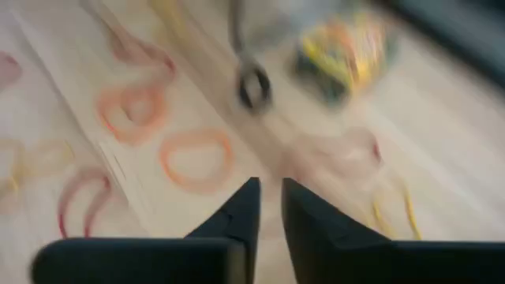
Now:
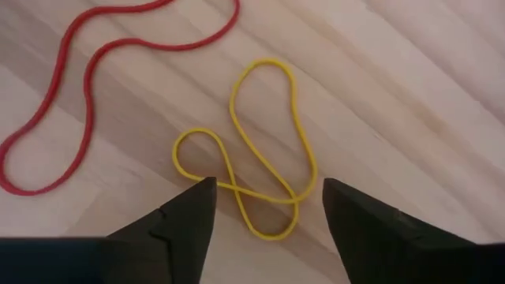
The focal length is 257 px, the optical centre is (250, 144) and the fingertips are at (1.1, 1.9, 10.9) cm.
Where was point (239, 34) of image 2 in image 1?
[385, 167]
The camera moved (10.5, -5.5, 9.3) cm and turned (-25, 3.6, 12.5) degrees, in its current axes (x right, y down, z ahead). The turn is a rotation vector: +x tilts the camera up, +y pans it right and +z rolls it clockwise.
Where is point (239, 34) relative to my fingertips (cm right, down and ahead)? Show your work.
Match in image 1: (385, 167)
Lens distortion: small
Corrected for the turn = (385, 167) rotated by (25, -3.6, -12.5) degrees = (364, 22)
Disparity in x = 364 - 239 = 125 px
Pixels from centre = 364 - 250 = 114 px
Depth = (focal length · move right - pixels from centre · move ahead) / disparity = (257 · 10.5 - 114 · 9.3) / 125 = (2698.5 - 1060.2) / 125 = 1638.3 / 125 = 13.1 cm
Right of the camera = (x - centre x) · depth / focal length = (239 - 250) · 13.1 / 257 = -0.6 cm
Down from the camera = (y - centre y) · depth / focal length = (34 - 144) · 13.1 / 257 = -5.6 cm
Offset = (right, down, depth) - fingertips = (-0.6, -5.6, 13.1) - (1.1, 1.9, 10.9) = (-1.7, -7.5, 2.2) cm
If I closed now, would that point be between the fingertips? no
